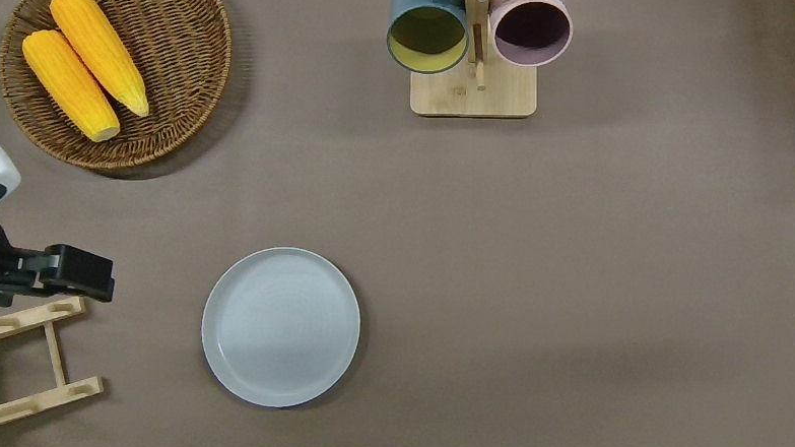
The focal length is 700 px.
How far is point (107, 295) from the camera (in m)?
0.611
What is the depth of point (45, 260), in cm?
53.0
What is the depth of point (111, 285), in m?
0.614
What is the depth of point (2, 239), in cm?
51.4
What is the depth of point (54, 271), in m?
0.524
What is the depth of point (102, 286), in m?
0.568
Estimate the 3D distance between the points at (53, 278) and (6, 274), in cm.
3.2
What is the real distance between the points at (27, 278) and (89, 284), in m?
0.041
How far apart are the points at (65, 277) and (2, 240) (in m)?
0.049
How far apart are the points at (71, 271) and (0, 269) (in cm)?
4.5
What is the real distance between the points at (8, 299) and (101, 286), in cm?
12.6
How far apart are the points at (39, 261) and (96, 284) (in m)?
0.047
